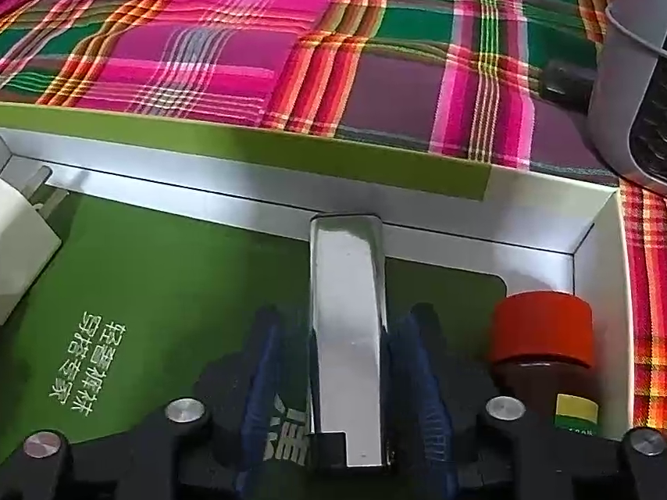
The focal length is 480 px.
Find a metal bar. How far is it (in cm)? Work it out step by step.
Pixel: (346, 337)
Edge pixels: (309, 343), (385, 343)
Span in the image = 385 - 309 = 76 px
True span: about 2.0 cm
Depth = focal length * true span / span in the image = 480 * 2.0 / 76 = 12.6 cm
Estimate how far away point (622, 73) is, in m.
0.131
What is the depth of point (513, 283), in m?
0.138
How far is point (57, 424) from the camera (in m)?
0.116
